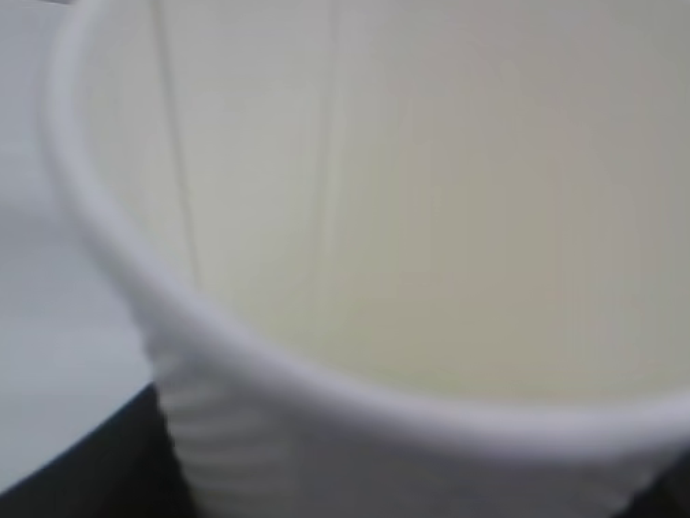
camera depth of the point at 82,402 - 22 centimeters
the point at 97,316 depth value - 25 centimeters
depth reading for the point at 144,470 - 8 centimeters
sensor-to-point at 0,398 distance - 22 centimeters
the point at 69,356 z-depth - 24 centimeters
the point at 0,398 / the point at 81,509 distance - 17 centimeters
